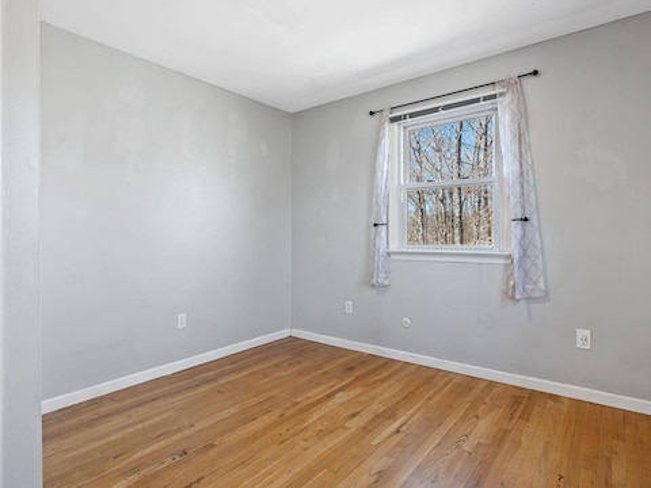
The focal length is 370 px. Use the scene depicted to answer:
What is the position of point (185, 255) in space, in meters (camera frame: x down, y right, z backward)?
(0.09, -1.16, -3.20)

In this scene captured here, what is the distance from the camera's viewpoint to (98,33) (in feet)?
8.35

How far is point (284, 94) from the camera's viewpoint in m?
3.57

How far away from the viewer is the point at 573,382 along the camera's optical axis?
2434 millimetres

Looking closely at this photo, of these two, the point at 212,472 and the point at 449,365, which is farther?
the point at 449,365

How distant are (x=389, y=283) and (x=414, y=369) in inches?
29.7

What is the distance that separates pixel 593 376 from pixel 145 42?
3.79 m

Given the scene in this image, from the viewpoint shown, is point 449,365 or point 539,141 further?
point 449,365

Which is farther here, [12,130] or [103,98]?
[103,98]

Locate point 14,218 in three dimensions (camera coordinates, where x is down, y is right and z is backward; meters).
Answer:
(-0.10, -1.16, -1.46)

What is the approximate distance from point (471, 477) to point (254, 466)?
1022 millimetres

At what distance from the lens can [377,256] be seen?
132 inches

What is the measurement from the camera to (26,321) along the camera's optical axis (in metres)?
1.49

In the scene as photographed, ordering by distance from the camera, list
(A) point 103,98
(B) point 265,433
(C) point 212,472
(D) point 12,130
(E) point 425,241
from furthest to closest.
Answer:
(E) point 425,241, (A) point 103,98, (B) point 265,433, (C) point 212,472, (D) point 12,130

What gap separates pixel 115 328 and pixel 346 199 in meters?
2.19

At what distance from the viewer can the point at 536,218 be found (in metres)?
2.53

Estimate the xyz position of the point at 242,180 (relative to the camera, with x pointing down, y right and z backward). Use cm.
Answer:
(-61, -79, -362)

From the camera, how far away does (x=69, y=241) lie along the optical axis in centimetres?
256

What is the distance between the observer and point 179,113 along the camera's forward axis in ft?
10.2

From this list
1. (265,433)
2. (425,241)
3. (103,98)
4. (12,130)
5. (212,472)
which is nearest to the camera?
(12,130)

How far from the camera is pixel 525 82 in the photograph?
2.58 metres

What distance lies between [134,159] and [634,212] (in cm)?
343

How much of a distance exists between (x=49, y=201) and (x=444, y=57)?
2.92 metres
